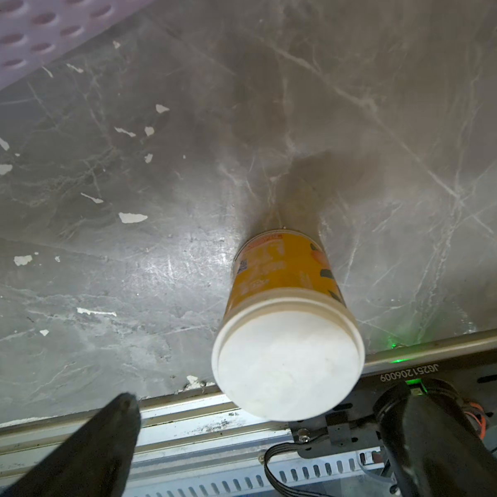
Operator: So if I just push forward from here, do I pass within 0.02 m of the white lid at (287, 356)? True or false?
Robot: True.
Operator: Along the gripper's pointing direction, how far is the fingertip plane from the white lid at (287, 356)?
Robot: About 2.5 cm.
